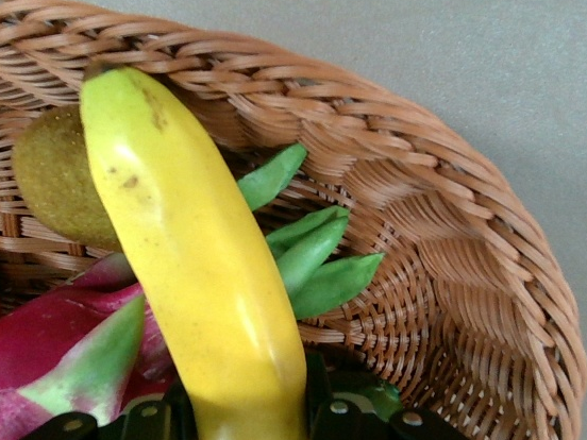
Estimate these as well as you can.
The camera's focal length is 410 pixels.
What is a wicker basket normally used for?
holding or carrying things
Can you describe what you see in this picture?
A yellow banana with a greenish end is in front of a woven wicker basket that also holds a brown fuzzy kiwi-like fruit and a pink dragon fruit with green tips, on a plain grey surface.
What's the distance from my viewpoint to the point at <429, 34>? Write numbers in words.
Sixteen centimetres
Quick check: how far is the banana at <200, 275> from the point at <522, 288>? Write numbers in words.
Nine centimetres
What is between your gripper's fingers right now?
a yellow banana
